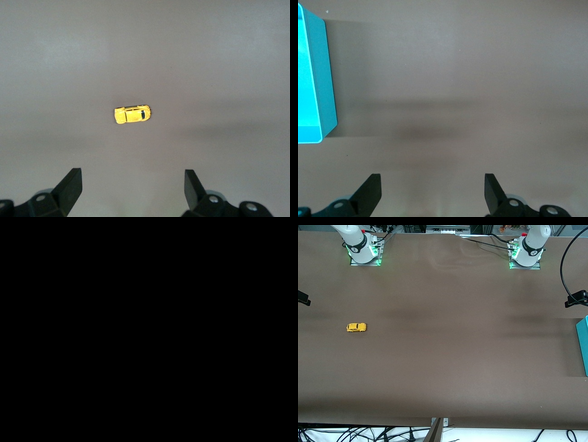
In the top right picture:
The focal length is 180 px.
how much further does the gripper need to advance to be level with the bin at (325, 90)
That'd be 30.6 cm.

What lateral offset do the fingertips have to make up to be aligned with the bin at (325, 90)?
About 30.5 cm left.

